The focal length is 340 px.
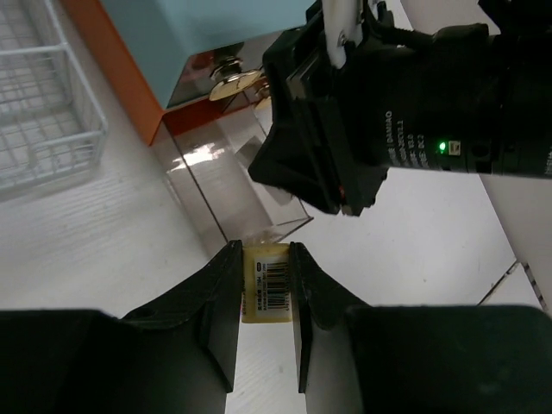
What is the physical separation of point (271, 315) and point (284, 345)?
0.701 feet

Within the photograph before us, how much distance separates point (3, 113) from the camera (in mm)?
257

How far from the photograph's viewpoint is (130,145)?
30.0cm

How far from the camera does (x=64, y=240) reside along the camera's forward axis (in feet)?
0.859

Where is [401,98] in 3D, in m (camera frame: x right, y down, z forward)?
(0.050, -0.046, 0.135)

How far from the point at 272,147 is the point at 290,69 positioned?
0.071m

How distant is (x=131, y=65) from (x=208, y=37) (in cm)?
8.5

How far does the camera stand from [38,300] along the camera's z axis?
24.7 cm

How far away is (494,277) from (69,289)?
56.8 cm

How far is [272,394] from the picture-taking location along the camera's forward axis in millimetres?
318

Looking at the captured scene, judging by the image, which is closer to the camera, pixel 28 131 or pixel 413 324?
pixel 413 324

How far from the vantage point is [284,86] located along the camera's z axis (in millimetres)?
152

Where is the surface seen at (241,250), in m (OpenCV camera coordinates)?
(-0.015, 0.016, 0.136)

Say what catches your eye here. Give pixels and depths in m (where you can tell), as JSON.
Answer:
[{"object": "clear plastic drawer", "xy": [233, 181]}, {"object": "cream block", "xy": [266, 293], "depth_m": 0.138}]

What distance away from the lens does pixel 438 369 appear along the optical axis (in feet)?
0.099

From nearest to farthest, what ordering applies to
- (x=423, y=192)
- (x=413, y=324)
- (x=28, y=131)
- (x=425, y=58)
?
(x=413, y=324) < (x=425, y=58) < (x=28, y=131) < (x=423, y=192)

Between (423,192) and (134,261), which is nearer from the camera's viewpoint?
(134,261)

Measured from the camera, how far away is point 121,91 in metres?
0.285
